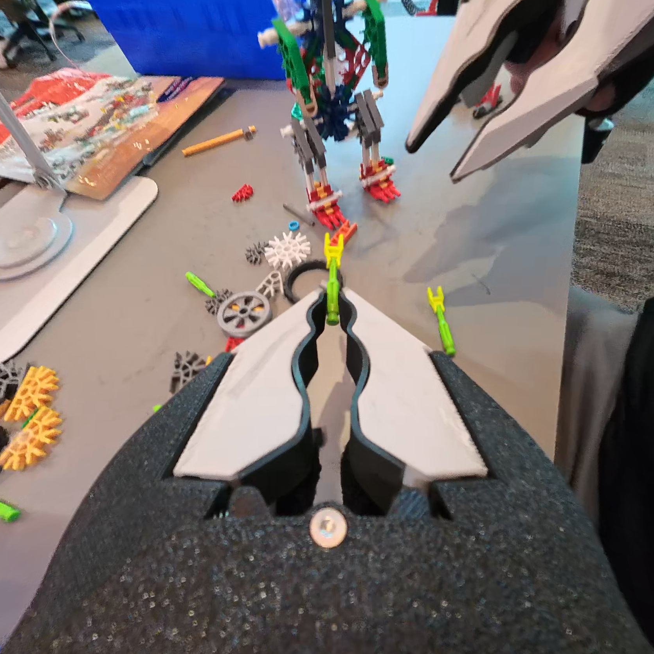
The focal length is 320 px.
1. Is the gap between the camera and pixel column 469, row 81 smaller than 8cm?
no
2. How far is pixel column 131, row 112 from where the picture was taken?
41.4cm, roughly.
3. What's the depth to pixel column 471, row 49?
14.9cm or so.
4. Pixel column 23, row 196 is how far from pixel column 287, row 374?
It's about 44.2cm.
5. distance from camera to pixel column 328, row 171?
It's about 31.4cm away.
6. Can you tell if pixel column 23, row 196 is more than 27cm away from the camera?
yes
